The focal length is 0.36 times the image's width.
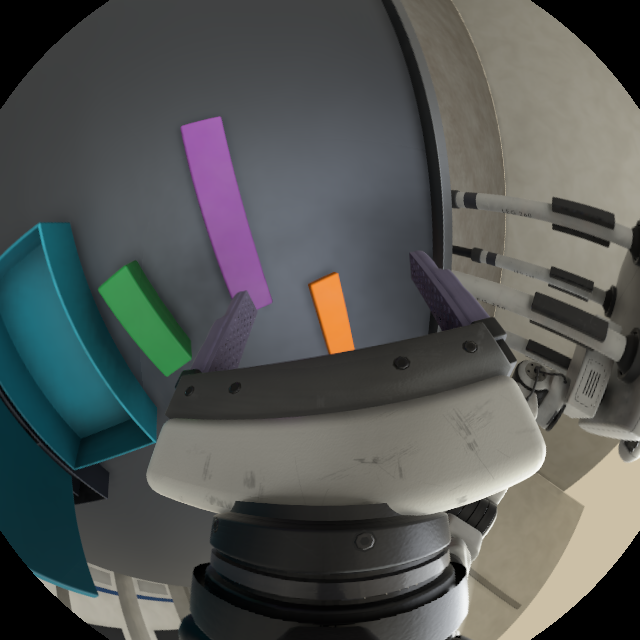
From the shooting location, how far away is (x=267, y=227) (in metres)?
0.192

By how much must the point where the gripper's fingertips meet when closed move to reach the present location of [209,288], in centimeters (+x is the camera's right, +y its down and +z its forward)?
(-10.2, -0.3, 3.4)

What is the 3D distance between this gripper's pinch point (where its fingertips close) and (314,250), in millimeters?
87

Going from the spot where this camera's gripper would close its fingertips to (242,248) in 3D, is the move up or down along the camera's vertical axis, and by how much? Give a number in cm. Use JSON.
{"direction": "up", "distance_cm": 3.5}

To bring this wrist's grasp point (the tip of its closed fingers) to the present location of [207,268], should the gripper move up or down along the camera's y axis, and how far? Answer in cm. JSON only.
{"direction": "up", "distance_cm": 1.9}

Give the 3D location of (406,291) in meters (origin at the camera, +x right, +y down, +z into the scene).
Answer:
(0.127, -0.042, 0.321)

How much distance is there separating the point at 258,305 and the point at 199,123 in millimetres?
173

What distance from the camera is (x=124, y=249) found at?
133mm

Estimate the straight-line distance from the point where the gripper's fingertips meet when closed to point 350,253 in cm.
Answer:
11.2

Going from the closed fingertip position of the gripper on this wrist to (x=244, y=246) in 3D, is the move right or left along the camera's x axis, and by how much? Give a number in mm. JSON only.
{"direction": "left", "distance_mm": 69}

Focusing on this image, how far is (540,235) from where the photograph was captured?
76.76 inches

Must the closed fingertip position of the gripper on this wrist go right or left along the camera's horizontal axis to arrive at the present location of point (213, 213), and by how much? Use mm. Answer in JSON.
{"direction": "left", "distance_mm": 90}

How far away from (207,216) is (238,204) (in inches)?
1.07

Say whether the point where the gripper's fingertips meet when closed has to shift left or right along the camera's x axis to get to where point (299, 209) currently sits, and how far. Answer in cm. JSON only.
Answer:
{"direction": "left", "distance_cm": 2.5}

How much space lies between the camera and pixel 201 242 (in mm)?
167

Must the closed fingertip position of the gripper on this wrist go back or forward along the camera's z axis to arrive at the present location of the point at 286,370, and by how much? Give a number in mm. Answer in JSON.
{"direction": "back", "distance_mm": 83}

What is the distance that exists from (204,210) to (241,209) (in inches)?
1.21

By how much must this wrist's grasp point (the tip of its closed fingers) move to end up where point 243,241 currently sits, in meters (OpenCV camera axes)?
(-0.069, -0.041, 0.028)

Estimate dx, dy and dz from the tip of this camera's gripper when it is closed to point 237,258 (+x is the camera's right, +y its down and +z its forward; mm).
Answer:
(-75, -27, 30)

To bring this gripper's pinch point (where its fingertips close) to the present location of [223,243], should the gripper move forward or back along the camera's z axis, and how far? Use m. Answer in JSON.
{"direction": "forward", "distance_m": 0.020}
